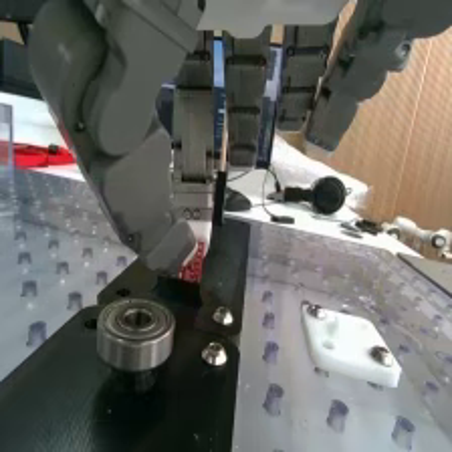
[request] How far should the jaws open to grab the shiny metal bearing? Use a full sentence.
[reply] A grasp on the shiny metal bearing requires a jaw opening of about 2.1 centimetres.
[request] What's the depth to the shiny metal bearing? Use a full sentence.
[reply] Measured from the camera, the shiny metal bearing is 8.0 centimetres away.
